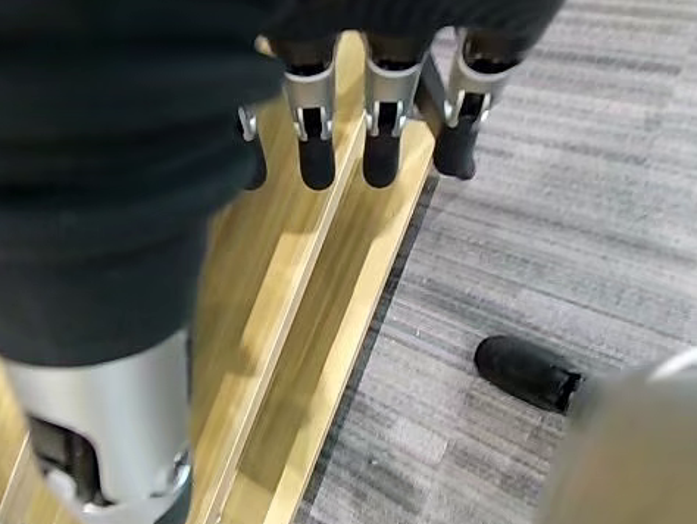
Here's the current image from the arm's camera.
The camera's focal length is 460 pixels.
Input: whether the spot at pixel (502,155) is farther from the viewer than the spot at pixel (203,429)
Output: yes
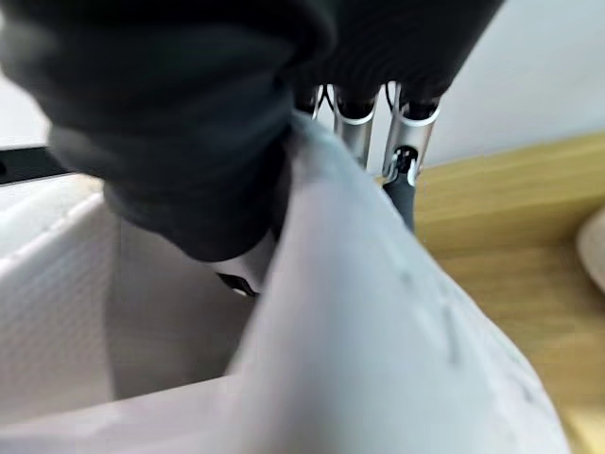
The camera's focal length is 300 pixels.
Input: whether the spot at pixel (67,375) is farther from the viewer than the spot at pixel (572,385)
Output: no
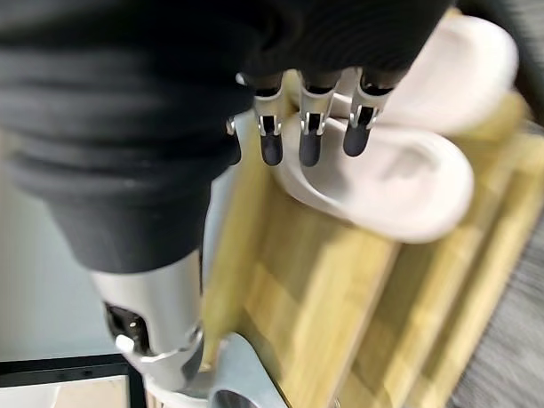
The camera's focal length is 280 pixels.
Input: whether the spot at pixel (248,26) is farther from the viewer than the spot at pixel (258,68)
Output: no
